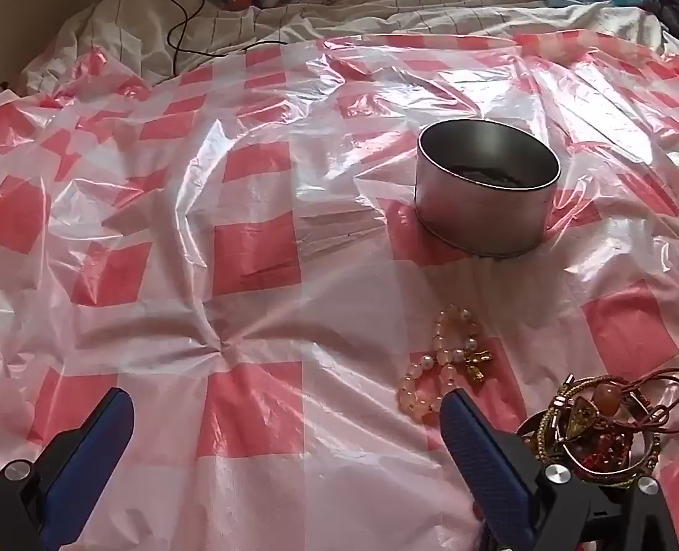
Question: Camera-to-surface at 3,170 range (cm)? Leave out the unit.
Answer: 20.4

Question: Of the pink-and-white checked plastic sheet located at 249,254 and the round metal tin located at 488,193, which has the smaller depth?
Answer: round metal tin

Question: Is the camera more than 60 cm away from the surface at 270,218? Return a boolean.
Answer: false

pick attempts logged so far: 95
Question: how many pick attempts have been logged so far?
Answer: 95 pick attempts have been logged so far.

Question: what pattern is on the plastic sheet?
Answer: red and white checks

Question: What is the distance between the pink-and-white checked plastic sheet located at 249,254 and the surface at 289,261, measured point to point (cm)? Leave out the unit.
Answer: 2.7

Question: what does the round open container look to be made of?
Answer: It looks like it's made of silver-grey metal.

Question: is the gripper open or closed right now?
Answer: open, jaws wide apart

